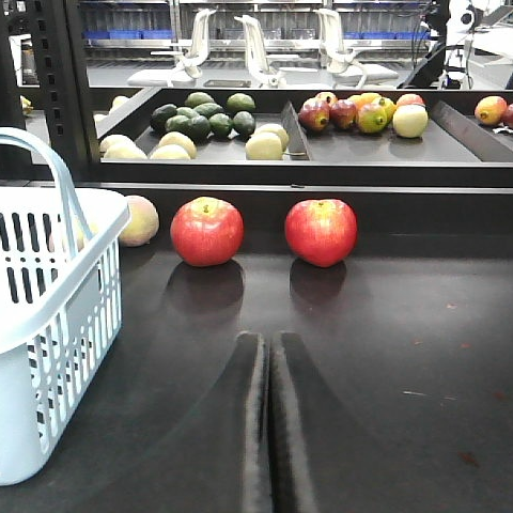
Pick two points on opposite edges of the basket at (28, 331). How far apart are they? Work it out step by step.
Real size ≈ 25.8 cm
Endpoints: (28, 133), (28, 478)
Apparent size = 478 - 133 = 345 px
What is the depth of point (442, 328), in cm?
59.9
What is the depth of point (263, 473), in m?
0.11
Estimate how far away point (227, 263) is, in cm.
74.1
